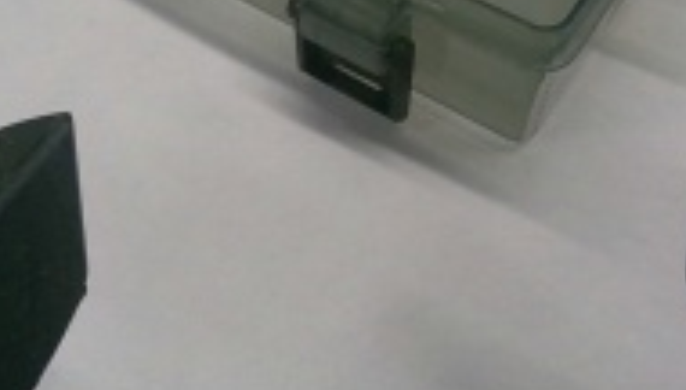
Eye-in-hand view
**I want to know how far the spot at pixel (597, 222) is from the camera. (Unit: centimeters) Number only.**
16.0

**The spot at pixel (597, 222) is how far from the spot at pixel (315, 77)? (Unit: centimeters) Number only.**
6.6

**Estimate the distance that separates the spot at pixel (95, 229) and the spot at pixel (265, 30). (Unit: centimeters) Number only.**
6.1

**Depth of the spot at pixel (305, 77) from the viewer? (Unit: centimeters) Number only.**
17.9

**From the camera, how far is the spot at pixel (265, 30)? (Unit: centimeters) Number only.**
18.5

**What's the spatial distance between the spot at pixel (305, 77) and the spot at pixel (528, 153)? (Unit: centimeters) Number only.**
5.3

**Tell me how far into the scene the spot at pixel (315, 77) sits, measured from the camera. (Unit: centimeters) Number only.**
17.1

